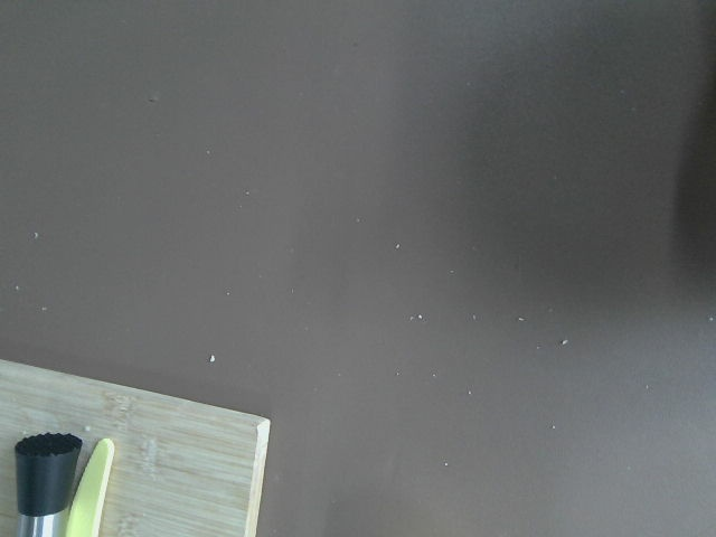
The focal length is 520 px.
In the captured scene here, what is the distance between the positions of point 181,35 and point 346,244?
164 mm

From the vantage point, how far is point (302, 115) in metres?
0.30

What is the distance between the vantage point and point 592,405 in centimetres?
26.2

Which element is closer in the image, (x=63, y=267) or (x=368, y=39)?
(x=368, y=39)

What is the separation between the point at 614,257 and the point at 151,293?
10.26 inches

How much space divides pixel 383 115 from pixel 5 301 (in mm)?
269

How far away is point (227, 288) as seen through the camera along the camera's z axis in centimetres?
30.3

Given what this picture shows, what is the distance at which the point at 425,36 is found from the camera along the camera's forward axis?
28.2 centimetres

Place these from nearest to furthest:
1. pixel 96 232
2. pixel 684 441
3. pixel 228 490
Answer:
pixel 684 441 → pixel 228 490 → pixel 96 232

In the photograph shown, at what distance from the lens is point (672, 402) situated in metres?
0.25

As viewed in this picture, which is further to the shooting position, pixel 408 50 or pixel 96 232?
pixel 96 232

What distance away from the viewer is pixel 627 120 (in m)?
0.26

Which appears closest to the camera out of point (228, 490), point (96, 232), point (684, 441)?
point (684, 441)

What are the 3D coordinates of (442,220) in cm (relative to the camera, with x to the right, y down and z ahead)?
(4.5, -2.5, 27.8)

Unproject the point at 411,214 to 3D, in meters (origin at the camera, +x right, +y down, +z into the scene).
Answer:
(0.028, -0.029, 0.282)

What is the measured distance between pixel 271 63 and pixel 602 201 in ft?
0.65

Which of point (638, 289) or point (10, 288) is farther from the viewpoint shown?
point (10, 288)

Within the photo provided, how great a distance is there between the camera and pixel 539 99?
10.60 inches

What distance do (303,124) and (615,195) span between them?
171 mm

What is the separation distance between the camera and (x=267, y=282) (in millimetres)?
298

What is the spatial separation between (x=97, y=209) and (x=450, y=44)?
0.761 ft

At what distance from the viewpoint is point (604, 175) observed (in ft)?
0.86

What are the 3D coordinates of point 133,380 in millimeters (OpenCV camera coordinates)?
(-137, 69, 314)
